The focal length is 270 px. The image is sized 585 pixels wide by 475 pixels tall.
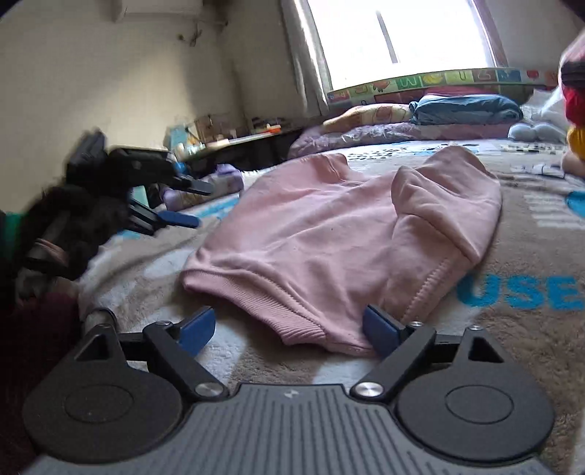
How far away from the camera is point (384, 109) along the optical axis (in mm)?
1279

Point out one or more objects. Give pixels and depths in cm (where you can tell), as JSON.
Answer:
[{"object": "sweatshirt", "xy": [311, 238], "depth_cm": 21.8}, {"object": "plush blanket", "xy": [512, 351]}]

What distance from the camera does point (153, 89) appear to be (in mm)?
1721

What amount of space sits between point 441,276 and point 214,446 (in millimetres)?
133

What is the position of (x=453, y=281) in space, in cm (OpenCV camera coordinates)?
(9.0, 1.9, 12.9)

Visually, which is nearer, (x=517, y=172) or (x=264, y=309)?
(x=264, y=309)

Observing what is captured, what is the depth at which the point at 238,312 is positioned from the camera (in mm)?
178

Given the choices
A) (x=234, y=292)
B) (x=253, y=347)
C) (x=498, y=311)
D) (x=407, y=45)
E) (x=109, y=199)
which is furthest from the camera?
(x=407, y=45)

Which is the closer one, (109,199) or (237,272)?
(237,272)

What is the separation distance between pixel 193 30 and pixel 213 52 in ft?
1.097

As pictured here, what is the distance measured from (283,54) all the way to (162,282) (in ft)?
6.672

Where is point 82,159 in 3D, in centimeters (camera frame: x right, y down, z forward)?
(-21.5, -9.1, 21.2)

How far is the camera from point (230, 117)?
2.287m

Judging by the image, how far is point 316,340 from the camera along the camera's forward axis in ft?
0.434

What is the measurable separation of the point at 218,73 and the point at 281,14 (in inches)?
35.31

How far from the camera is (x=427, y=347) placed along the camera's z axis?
3.08 inches

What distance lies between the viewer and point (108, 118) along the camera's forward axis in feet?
4.911

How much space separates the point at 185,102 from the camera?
6.391 feet
